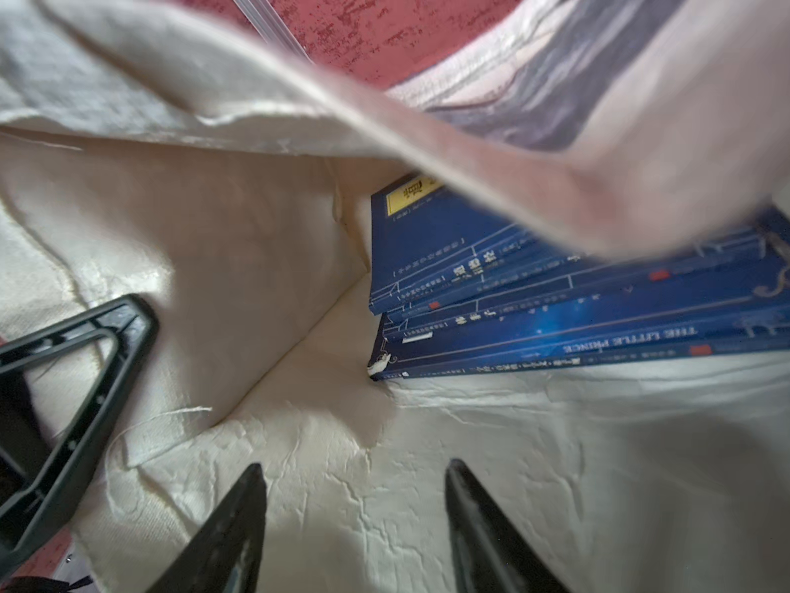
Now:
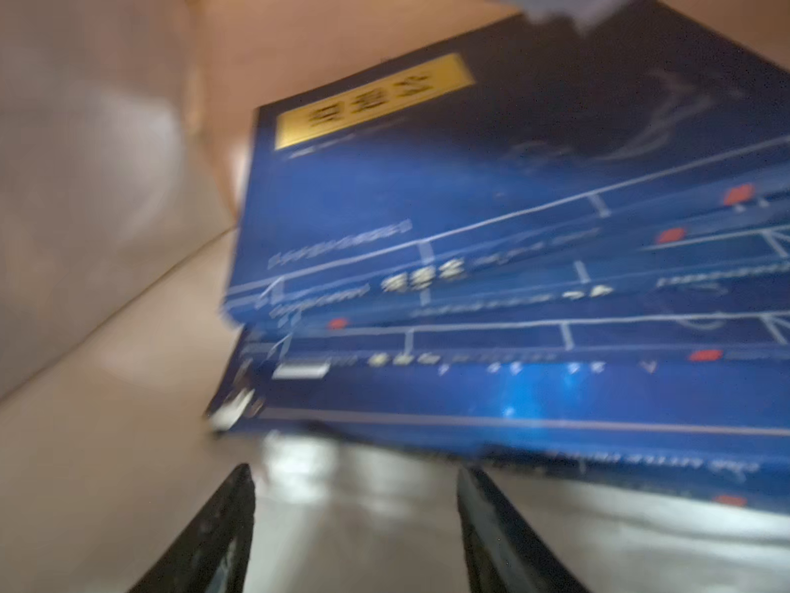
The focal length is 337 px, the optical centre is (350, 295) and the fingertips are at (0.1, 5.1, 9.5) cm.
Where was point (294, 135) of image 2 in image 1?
[397, 205]
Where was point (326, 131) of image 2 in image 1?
[414, 199]
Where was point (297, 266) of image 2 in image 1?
[406, 274]
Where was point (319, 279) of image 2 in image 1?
[419, 277]
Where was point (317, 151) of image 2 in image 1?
[411, 212]
